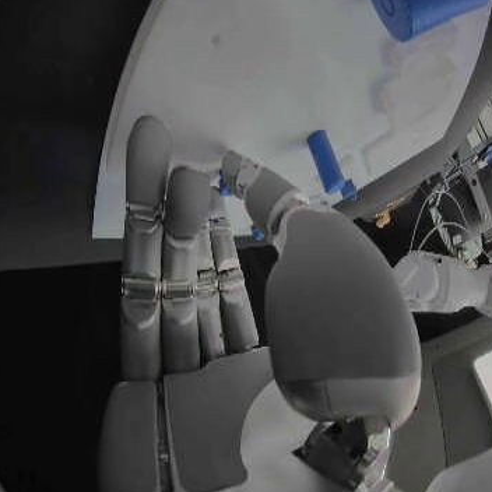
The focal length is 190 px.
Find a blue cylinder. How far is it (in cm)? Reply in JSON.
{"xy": [333, 179], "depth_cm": 12.4}
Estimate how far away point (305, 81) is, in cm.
9.6
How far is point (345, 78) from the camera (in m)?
0.101
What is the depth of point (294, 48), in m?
0.076
